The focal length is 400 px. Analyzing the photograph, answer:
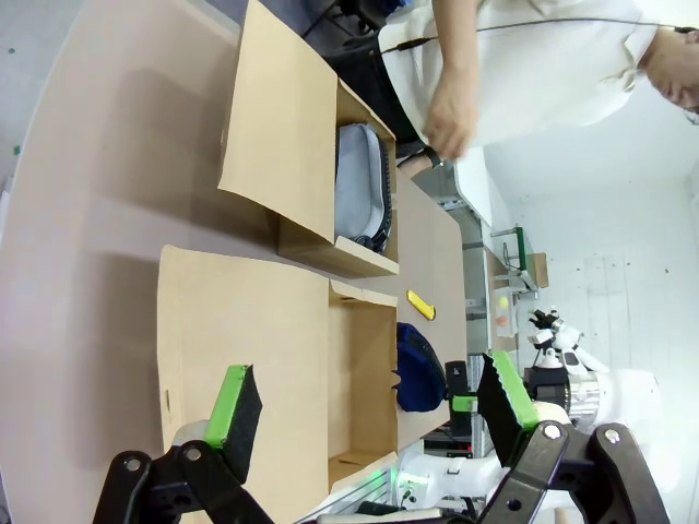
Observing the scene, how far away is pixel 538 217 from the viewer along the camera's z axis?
3.327 meters

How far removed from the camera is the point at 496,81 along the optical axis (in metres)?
0.686

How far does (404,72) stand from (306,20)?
1.627 m

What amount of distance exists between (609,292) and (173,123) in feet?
11.425

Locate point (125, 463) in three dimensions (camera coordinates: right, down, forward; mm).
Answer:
(-58, 50, 82)

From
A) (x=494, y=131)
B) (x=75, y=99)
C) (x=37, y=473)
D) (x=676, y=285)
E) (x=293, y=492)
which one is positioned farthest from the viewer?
(x=676, y=285)

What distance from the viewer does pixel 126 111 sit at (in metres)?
0.316

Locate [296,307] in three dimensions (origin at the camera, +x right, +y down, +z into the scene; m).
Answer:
(-0.051, 0.038, 0.378)

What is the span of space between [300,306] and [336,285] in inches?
3.40

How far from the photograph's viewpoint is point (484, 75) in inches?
26.93

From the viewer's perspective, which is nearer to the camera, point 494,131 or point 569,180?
point 494,131

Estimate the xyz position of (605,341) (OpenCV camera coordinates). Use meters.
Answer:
(2.152, 0.617, 2.806)

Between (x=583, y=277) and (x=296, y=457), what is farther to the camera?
(x=583, y=277)

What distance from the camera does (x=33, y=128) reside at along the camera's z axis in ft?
0.774

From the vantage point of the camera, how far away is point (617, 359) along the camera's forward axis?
106.89 inches

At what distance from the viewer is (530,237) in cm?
334.8

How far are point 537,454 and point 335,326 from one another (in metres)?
0.505

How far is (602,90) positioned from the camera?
0.641 m

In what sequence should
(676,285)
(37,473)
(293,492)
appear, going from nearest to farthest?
(37,473) → (293,492) → (676,285)

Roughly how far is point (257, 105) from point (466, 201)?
4.184ft

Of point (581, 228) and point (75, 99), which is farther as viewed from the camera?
point (581, 228)

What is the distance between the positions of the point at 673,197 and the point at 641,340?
4.314ft

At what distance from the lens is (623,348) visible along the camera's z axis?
270.6 cm
